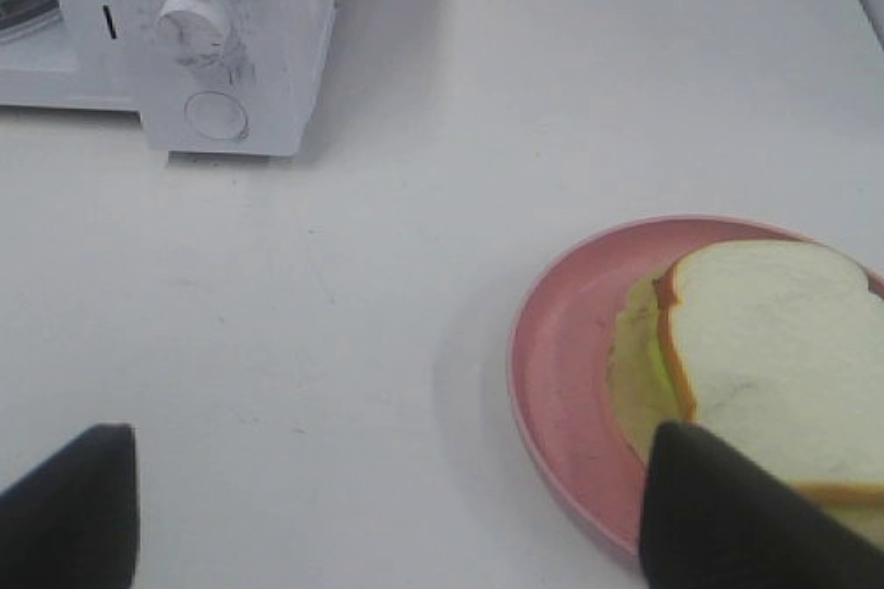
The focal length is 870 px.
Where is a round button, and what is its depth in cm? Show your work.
Pixel: (214, 116)
Opposite edges: (186, 115), (246, 115)
Apparent size = 246 - 186 = 60 px
Real size ≈ 3.5 cm
Distance = focal length × real size / apparent size = 870 × 3.5 / 60 = 50.8 cm
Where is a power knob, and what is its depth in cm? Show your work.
Pixel: (192, 25)
Opposite edges: (155, 27), (232, 27)
Apparent size = 232 - 155 = 77 px
Real size ≈ 3.8 cm
Distance = focal length × real size / apparent size = 870 × 3.8 / 77 = 42.9 cm
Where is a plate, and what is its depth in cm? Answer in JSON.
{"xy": [590, 467], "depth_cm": 40.1}
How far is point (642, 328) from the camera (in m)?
0.426
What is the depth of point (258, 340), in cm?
45.8
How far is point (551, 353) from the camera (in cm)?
44.1
